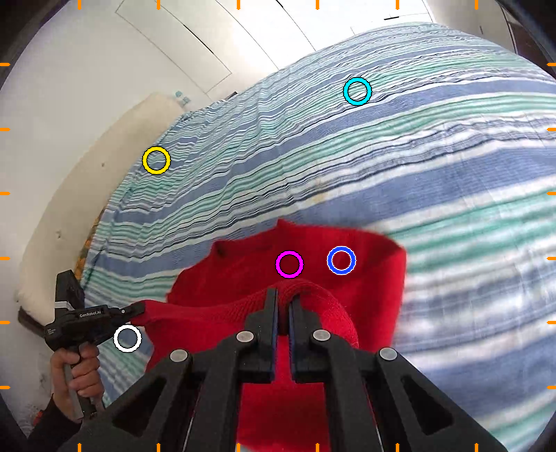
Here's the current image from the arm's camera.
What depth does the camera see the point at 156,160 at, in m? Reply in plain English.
The point at 156,160 appears at a camera distance of 0.890 m.
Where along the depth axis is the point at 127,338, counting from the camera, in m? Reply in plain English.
The range from the camera to the point at 127,338 is 0.389 m.
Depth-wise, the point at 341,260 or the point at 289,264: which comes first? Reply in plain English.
Between the point at 341,260 and the point at 289,264, the one more in the foreground is the point at 341,260.
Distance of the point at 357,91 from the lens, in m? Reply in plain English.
Relative to the camera, the point at 357,91 sits at a depth of 0.371 m.
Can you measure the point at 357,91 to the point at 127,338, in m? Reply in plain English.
Straight-line distance, the point at 357,91 to the point at 127,338: 0.791 m.
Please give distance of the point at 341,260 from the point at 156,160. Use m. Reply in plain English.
Taking depth into account, the point at 341,260 and the point at 156,160 are 1.046 m apart.
